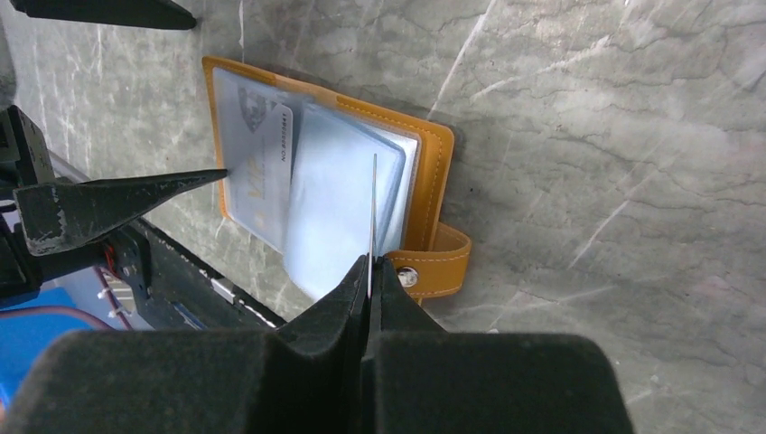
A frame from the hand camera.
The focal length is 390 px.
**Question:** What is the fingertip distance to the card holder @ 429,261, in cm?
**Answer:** 2.1 centimeters away.

